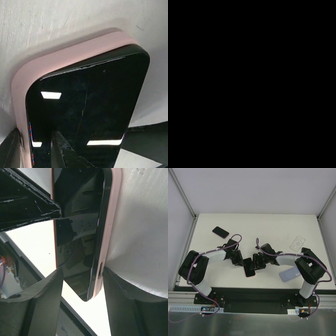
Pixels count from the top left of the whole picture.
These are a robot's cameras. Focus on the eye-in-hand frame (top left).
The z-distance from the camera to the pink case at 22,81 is 0.114 m.
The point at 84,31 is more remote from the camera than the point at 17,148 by 0.023 m.
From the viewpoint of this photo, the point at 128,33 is 0.151 m away.
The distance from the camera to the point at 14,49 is 0.108 m.
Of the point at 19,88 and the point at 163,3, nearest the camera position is the point at 19,88.
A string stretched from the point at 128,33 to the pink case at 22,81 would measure 0.070 m.
